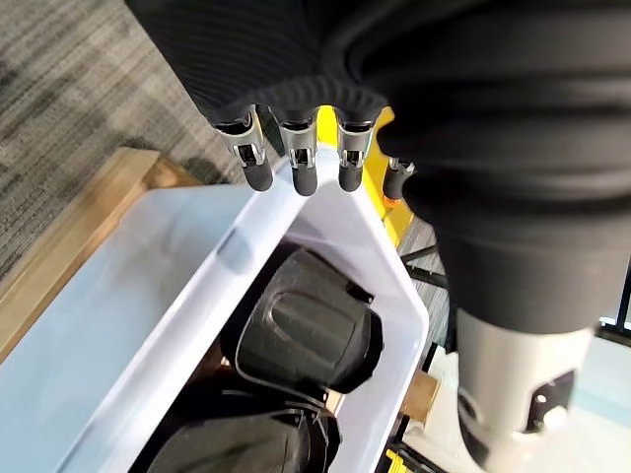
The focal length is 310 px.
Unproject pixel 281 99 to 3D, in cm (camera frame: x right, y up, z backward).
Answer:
(-1.1, 4.3, -8.4)

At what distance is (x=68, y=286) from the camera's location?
35.3 cm

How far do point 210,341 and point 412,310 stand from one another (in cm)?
33.2

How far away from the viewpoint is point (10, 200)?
0.452m

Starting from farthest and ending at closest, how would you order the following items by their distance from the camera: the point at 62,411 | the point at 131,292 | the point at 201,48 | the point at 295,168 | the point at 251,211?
1. the point at 131,292
2. the point at 62,411
3. the point at 251,211
4. the point at 295,168
5. the point at 201,48

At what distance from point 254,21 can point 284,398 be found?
34.2 cm

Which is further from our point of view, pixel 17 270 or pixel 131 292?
pixel 17 270

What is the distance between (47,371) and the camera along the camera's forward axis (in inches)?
10.61

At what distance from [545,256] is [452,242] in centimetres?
1.5

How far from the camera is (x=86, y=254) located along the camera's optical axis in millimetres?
376

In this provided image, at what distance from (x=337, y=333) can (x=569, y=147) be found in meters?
0.384

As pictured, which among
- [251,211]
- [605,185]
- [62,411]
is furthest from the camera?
[62,411]

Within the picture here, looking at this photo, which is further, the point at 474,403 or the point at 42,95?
the point at 42,95

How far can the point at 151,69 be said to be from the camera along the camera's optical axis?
571 mm

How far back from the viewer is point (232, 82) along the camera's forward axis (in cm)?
7.9

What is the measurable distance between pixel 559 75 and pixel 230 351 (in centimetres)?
27.5

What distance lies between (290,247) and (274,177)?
12.9 cm

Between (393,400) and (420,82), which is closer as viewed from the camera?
(420,82)

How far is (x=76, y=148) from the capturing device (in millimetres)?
504

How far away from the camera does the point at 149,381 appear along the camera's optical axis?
0.523ft

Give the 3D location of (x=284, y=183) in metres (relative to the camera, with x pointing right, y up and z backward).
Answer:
(-0.025, 0.046, -0.199)

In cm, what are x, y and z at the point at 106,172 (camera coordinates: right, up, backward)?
(-33.7, 12.8, -48.4)

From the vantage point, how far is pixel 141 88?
1.850ft
